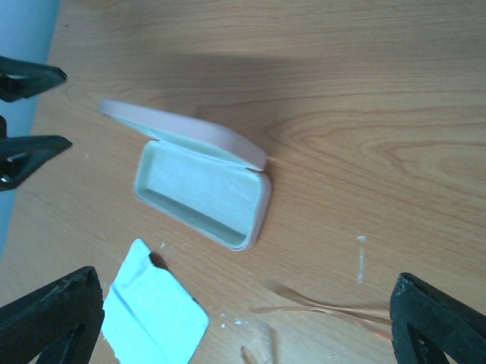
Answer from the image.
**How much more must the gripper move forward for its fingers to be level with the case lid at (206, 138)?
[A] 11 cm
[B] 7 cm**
A

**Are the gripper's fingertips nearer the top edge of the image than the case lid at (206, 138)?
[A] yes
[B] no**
B

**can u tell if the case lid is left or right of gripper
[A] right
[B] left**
B

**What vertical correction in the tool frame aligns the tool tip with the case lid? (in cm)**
Up by 1 cm.

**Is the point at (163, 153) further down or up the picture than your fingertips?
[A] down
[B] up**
B

